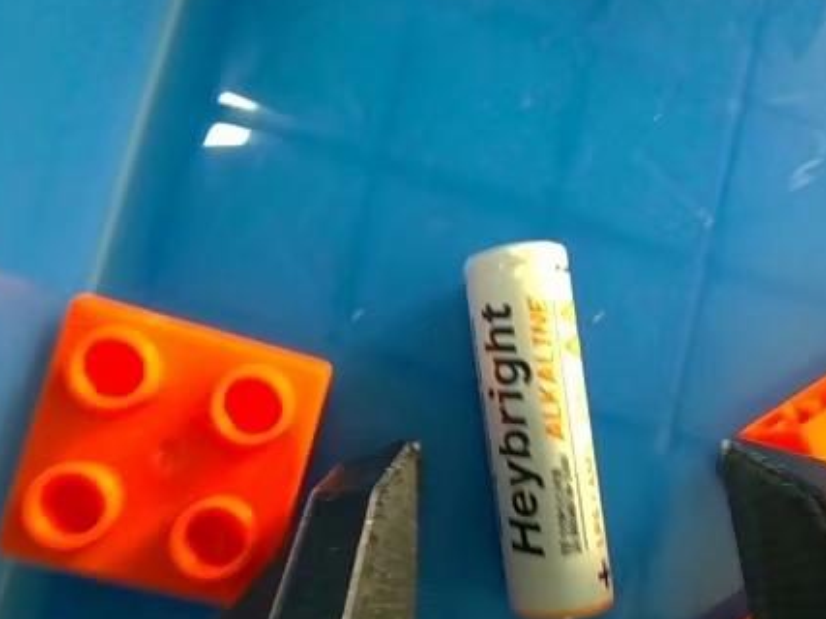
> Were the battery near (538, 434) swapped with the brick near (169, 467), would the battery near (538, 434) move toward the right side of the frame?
no
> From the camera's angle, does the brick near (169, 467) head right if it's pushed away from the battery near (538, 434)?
no
